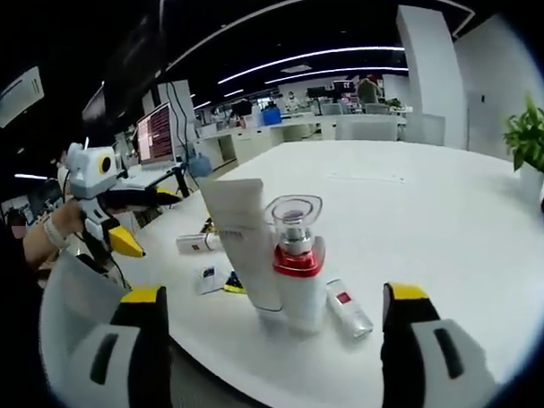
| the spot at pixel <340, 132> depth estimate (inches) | 47.1 |
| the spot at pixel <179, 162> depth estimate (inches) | 24.2 |
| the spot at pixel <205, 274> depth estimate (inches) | 11.8 |
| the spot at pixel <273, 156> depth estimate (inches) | 36.5 |
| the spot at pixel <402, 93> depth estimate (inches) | 146.0 |
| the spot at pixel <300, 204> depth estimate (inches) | 5.0 |
